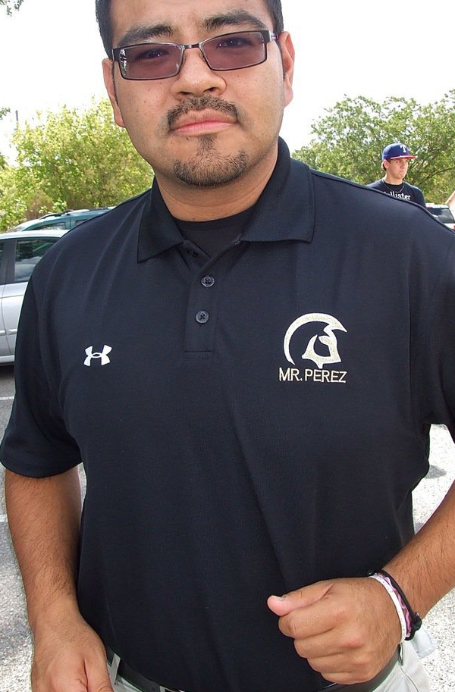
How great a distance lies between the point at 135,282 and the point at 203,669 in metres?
0.81

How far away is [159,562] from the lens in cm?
139

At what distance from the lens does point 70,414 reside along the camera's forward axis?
4.86ft

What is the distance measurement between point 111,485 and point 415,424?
624 mm

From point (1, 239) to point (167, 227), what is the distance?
25.2 ft

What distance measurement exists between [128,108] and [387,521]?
1038 mm

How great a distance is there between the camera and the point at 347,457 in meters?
1.28

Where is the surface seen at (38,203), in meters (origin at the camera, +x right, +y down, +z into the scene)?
(-11.97, -9.03, 43.26)

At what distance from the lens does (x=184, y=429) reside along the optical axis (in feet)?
4.37

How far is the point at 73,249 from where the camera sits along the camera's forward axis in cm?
164

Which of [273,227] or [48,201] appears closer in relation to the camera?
[273,227]

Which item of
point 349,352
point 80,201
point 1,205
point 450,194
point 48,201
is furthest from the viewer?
point 450,194

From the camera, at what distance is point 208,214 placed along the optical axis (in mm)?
1514

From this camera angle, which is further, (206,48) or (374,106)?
(374,106)

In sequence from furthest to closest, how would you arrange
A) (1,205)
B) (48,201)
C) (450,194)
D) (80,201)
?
(450,194), (48,201), (80,201), (1,205)

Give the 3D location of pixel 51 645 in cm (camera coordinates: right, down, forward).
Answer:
(-36, 62, 145)

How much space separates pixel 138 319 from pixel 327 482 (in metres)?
0.51

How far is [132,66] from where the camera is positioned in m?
1.48

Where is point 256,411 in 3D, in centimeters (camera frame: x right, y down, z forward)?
(6, 12, 130)

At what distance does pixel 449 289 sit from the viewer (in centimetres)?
127

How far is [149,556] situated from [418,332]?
69cm

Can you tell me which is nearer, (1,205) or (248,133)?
(248,133)

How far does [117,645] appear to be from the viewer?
1.50m
